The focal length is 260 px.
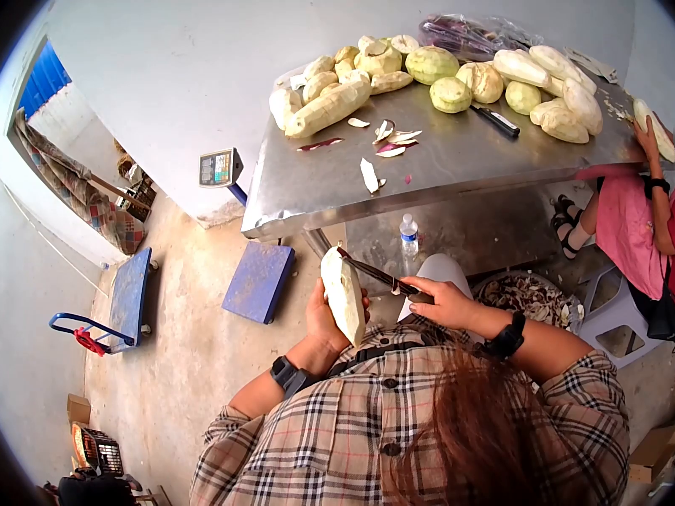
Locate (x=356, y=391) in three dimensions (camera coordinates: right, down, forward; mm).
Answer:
(17, 132, 222)

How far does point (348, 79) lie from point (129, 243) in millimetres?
2547

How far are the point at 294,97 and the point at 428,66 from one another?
0.343m

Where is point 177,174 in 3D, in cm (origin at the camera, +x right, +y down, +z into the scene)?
(-100.9, -48.7, 134.1)

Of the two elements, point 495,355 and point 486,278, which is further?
point 486,278

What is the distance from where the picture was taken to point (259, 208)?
0.452 m

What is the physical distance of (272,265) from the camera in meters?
1.270

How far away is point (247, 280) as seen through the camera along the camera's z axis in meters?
1.259

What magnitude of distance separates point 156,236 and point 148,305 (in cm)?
67.2

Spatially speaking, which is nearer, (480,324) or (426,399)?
(426,399)

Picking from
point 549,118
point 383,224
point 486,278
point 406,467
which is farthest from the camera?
point 383,224

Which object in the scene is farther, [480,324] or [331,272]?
[331,272]

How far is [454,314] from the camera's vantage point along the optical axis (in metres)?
0.343

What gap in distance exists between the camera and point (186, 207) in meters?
1.635

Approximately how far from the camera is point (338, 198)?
41.4 cm

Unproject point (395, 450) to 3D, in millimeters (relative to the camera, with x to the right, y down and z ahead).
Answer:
(43, 157, 157)

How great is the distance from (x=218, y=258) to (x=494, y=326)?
5.195 ft

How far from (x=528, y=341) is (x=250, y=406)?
1.326 ft

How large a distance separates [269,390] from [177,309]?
58.57 inches

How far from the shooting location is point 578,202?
0.837 metres

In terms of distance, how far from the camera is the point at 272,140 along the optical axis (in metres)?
0.576

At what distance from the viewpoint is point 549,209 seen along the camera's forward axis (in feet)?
3.083

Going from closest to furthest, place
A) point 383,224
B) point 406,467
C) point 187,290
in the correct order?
point 406,467 → point 383,224 → point 187,290
